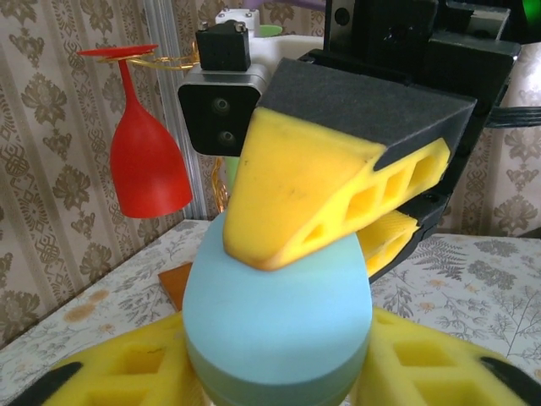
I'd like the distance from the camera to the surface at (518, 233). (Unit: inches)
24.2 in
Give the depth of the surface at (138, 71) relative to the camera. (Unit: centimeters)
65.0 cm
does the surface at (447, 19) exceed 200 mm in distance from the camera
no
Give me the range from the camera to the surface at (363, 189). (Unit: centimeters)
7.4 cm
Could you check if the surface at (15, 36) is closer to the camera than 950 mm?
yes
